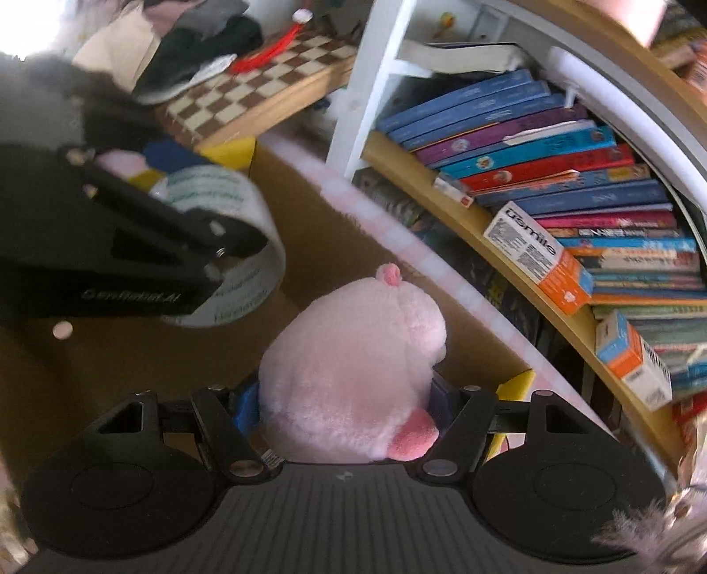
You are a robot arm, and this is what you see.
Out of the pink plush pig @ [353, 375] and the spot at [241, 343], the one further from the camera is the spot at [241, 343].
The real-world distance between the spot at [229, 358] and the pink plush pig @ [353, 375] is approximately 146 millimeters.
The distance between the camera and the spot at [229, 358] comes out to 223 millimeters.
Of the spot at [156, 277] and the spot at [283, 145], the lower depth value goes to the spot at [156, 277].
Depth-wise, of the spot at [552, 505] and the spot at [540, 114], the nearer is the spot at [552, 505].
The 3D distance between the spot at [156, 277] and the spot at [241, 343] comes to 161 millimeters.
